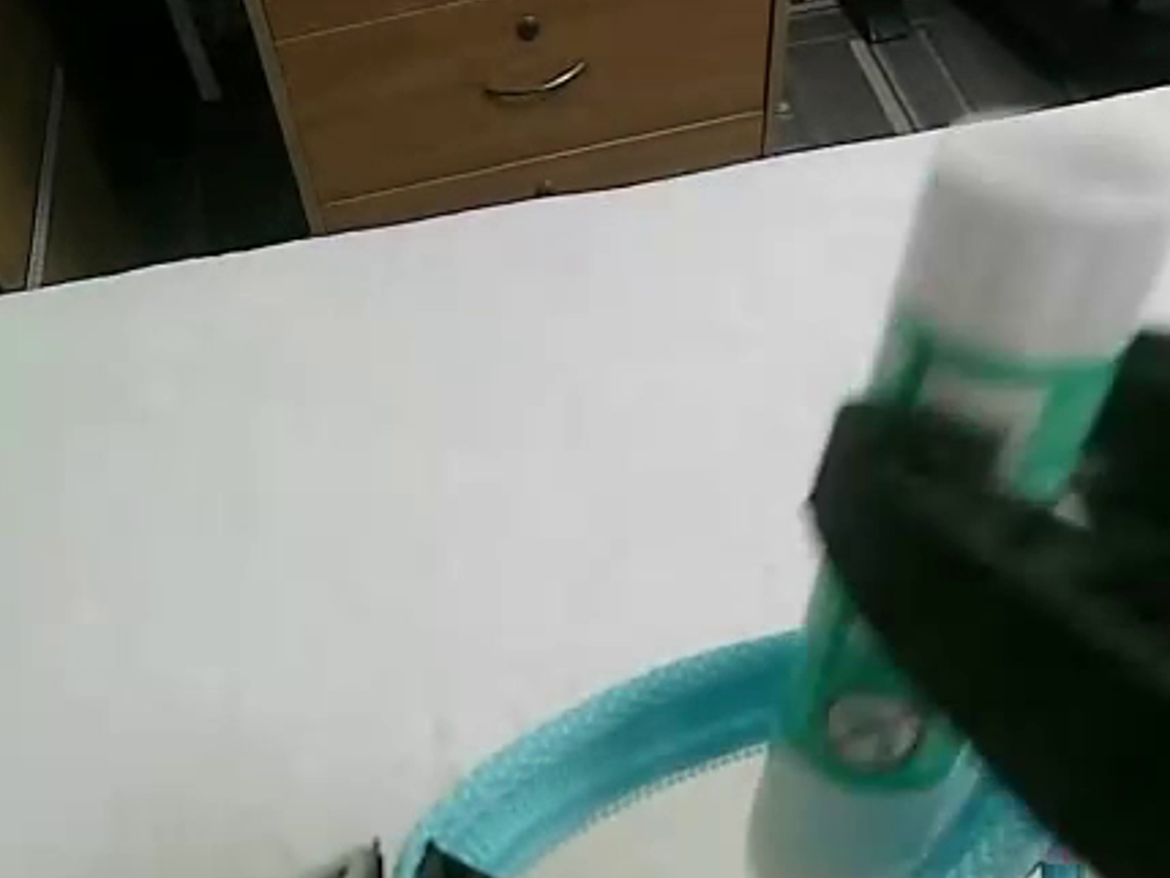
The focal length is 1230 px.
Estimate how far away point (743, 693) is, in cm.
14.7
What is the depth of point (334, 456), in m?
0.407
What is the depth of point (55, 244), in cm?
134.1
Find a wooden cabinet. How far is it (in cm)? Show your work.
Position in the image: (514, 64)
Opposite edges: (276, 102), (773, 102)
Size in the image = 773 - 276 = 497 px
Real size ~ 49.4 cm
Distance from the camera = focal length * real size / size in the image = 1230 * 49.4 / 497 = 122.3 cm
